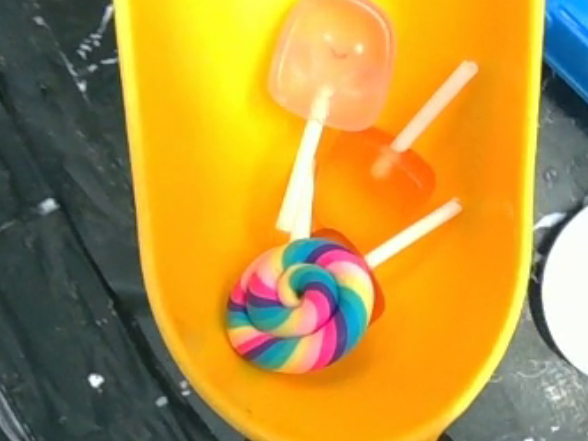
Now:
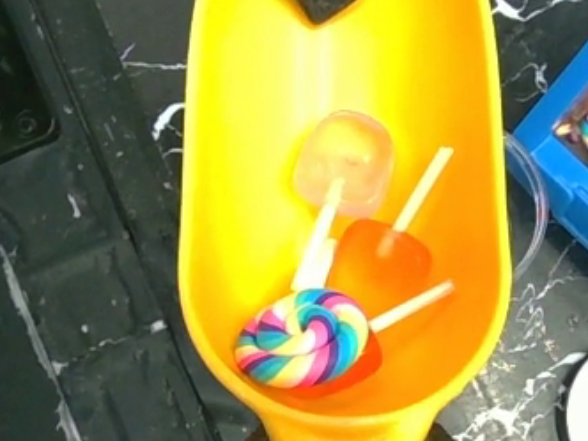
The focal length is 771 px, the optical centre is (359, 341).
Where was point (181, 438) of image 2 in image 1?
[93, 337]
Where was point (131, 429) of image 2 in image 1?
[33, 331]
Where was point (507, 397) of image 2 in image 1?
hidden
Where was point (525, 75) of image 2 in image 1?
out of view
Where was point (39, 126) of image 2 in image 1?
out of view
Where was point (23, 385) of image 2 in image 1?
out of view
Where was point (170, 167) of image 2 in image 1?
out of view
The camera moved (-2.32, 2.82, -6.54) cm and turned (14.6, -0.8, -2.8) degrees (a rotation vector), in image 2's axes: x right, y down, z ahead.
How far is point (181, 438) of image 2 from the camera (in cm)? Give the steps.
Same point in image 1: (93, 337)
Lens distortion: small
Without the rotation = (93, 337) rotated by (-14.6, 0.8, 2.8) degrees = (93, 524)
Parallax in x = 93 - 181 = -88 px
Pixels from centre = 93 - 359 = -266 px
Depth = (focal length * move right - pixels from centre * move ahead) / parallax = (771 * (-2.32) - (-266) * (-6.54)) / (-88) = (-1788.72 - 1739.64) / (-88) = -3528.36 / (-88) = 40.1 cm
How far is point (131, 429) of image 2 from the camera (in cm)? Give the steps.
Same point in image 1: (33, 331)
Lens distortion: small
Without the rotation = (33, 331) rotated by (-14.6, 0.8, 2.8) degrees = (33, 514)
Parallax in x = 33 - 131 = -98 px
Pixels from centre = 33 - 359 = -326 px
Depth = (focal length * move right - pixels from centre * move ahead) / parallax = (771 * (-2.32) - (-326) * (-6.54)) / (-98) = (-1788.72 - 2132.04) / (-98) = -3920.76 / (-98) = 40.0 cm
